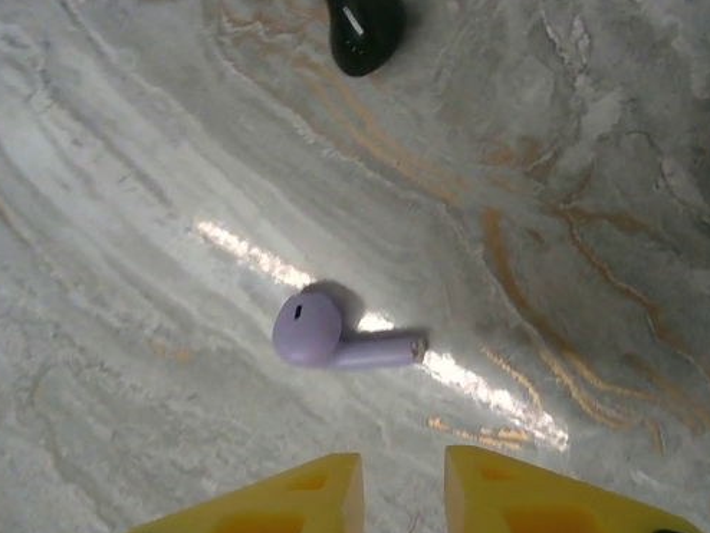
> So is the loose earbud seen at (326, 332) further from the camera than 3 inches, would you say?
yes
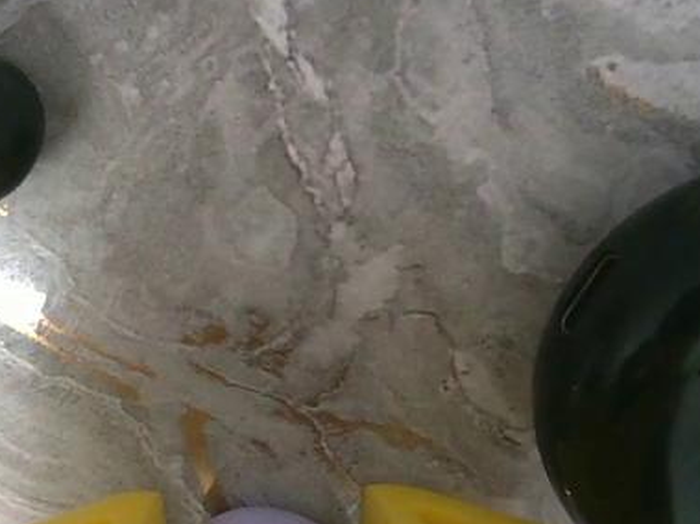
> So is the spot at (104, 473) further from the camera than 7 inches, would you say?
no
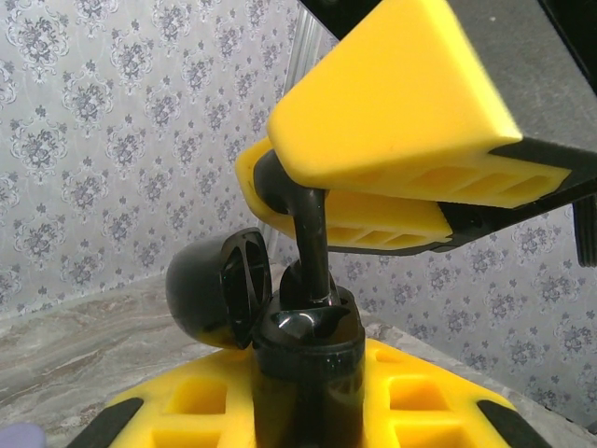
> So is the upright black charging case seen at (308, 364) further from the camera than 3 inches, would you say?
no
